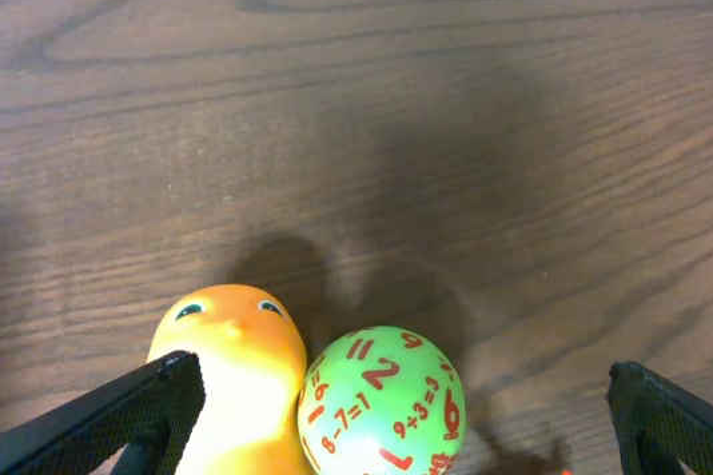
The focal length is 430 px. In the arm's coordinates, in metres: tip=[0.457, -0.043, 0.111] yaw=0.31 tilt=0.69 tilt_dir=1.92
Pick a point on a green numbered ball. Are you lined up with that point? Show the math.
Green numbered ball: pixel (381, 395)
Going straight down, the gripper lands at: (406, 376)
Error right in the image ≈ -0.008 m
Error up in the image ≈ -0.007 m
Image right, in the arm's axes = (cos(yaw), sin(yaw)) = (cos(0.31), sin(0.31)) = (0.952, 0.305)
Image up, in the arm's axes = (-sin(yaw), cos(yaw)) = (-0.305, 0.952)
Move = error right × image right + error up × image up = -0.008 × (0.952, 0.305) + (-0.007) × (-0.305, 0.952) = (-0.005, -0.009) m
Target = tip + move = (0.457, -0.043) + (-0.005, -0.009) = (0.452, -0.052) m
Distance to move = √((-0.005)² + (-0.009)²) = 0.010 m
Lined up (within 0.02 m)? 0.010 < 0.02, so yes
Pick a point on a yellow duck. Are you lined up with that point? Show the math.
Yellow duck: pixel (228, 323)
Going straight down, the gripper lands at: (406, 376)
Error right in the image ≈ -0.064 m
Error up in the image ≈ 0.017 m
Image right, in the arm's axes = (cos(yaw), sin(yaw)) = (cos(0.31), sin(0.31)) = (0.952, 0.305)
Image up, in the arm's axes = (-sin(yaw), cos(yaw)) = (-0.305, 0.952)
Move = error right × image right + error up × image up = -0.064 × (0.952, 0.305) + 0.017 × (-0.305, 0.952) = (-0.066, -0.003) m
Target = tip + move = (0.457, -0.043) + (-0.066, -0.003) = (0.391, -0.046) m
Distance to move = √((-0.066)² + (-0.003)²) = 0.066 m
Lined up (within 0.02 m)? 0.066 ≥ 0.02, so no
